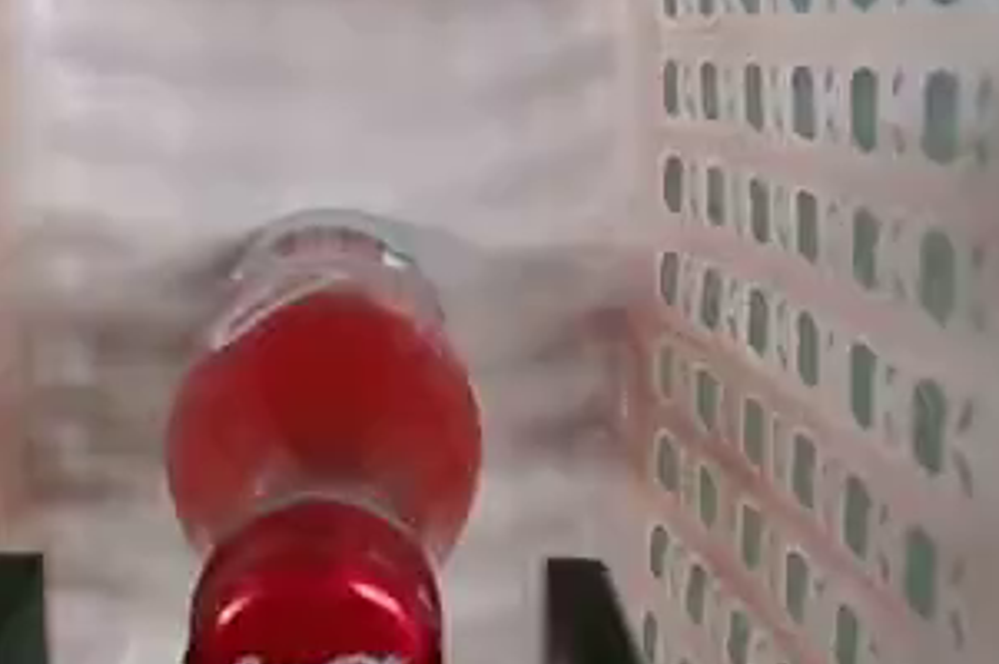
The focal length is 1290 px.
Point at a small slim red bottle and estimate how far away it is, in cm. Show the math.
Pixel: (320, 419)
Endpoints: (174, 501), (472, 501)
Apparent span = 472 - 174 = 298 px
Physical span ≈ 4.1 cm
Distance = focal length * physical span / apparent span = 1290 * 4.1 / 298 = 17.7 cm
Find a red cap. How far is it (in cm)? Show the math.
Pixel: (313, 662)
Endpoints: (186, 651), (438, 639)
Apparent span = sqrt((438 - 186)^2 + (651 - 639)^2) = 252 px
Physical span ≈ 2.5 cm
Distance = focal length * physical span / apparent span = 1290 * 2.5 / 252 = 12.8 cm
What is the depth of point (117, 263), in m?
0.311
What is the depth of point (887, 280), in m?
0.197
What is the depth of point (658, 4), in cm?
29.4
